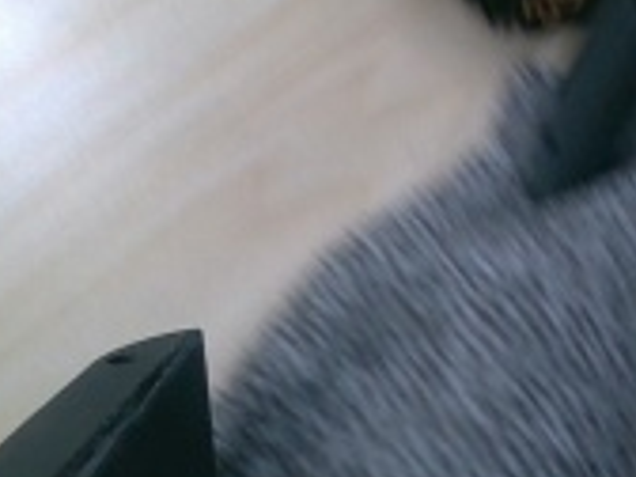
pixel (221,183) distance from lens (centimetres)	19
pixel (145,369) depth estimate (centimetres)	9
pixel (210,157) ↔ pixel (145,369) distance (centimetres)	11
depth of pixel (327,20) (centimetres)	22
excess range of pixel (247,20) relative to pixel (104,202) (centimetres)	3
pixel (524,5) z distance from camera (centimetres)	21
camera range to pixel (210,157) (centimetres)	19
